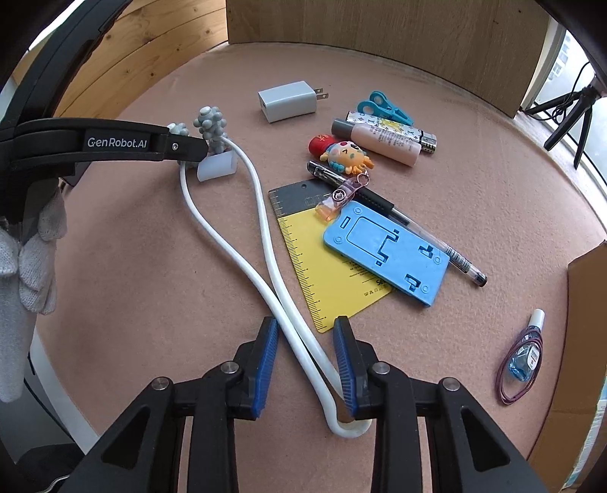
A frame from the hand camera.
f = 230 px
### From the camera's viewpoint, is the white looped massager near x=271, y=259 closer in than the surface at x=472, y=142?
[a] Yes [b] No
[a]

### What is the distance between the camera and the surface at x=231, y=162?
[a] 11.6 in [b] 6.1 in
[b]

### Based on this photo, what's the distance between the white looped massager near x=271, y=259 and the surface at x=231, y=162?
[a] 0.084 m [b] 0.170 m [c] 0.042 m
[a]

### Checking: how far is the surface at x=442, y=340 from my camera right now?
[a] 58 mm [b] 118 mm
[b]

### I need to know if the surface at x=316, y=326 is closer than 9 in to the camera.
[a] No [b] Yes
[b]

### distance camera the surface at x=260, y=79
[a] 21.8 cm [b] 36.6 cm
[a]

